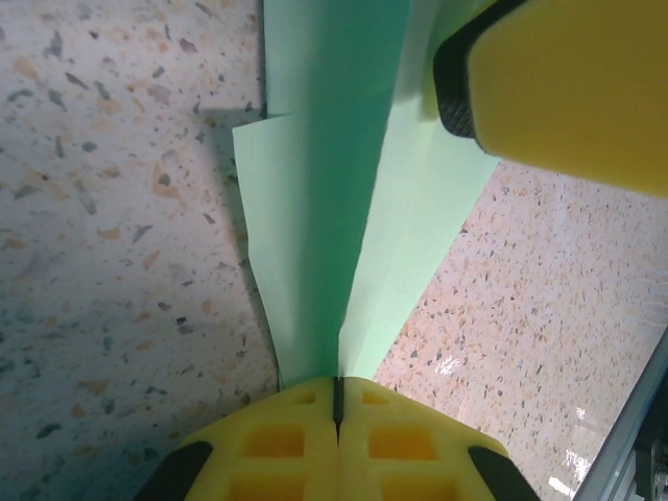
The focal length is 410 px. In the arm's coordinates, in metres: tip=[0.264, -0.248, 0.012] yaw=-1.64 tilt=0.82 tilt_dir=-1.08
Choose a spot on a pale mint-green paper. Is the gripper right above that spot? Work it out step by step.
Pale mint-green paper: at (360, 192)
Where the gripper would land: (327, 393)
Gap right in the image: about 0.003 m
Gap up in the image: about 0.047 m
Image right, in the arm's axes = (cos(yaw), sin(yaw)) = (cos(-1.64), sin(-1.64)) = (-0.069, -0.998)
Image up, in the arm's axes = (-sin(yaw), cos(yaw)) = (0.998, -0.069)
Move = gap right * image right + gap up * image up = 0.003 * (-0.069, -0.998) + 0.047 * (0.998, -0.069) = (0.047, -0.006) m
Goal = tip + move = (0.264, -0.248) + (0.047, -0.006) = (0.311, -0.254) m
Length of the move = sqrt(0.047^2 + (-0.006)^2) = 0.047 m
Lined up (within 0.02 m)? 0.047 >= 0.02, so no
